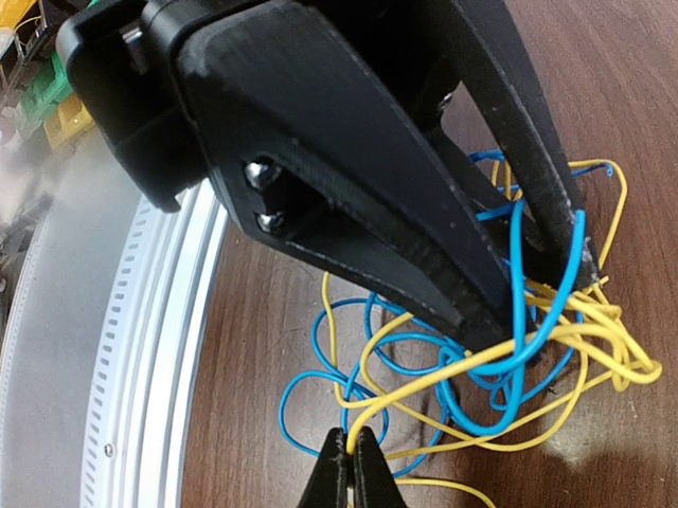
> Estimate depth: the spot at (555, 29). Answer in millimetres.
Around 165 millimetres.
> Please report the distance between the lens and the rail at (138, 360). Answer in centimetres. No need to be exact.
21 centimetres from the camera.
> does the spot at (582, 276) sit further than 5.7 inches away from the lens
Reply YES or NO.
NO
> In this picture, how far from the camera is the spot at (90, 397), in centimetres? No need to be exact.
Maybe 23 centimetres.
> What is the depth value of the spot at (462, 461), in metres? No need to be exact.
Estimated at 0.11 metres.
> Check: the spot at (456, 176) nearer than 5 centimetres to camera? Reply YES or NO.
NO
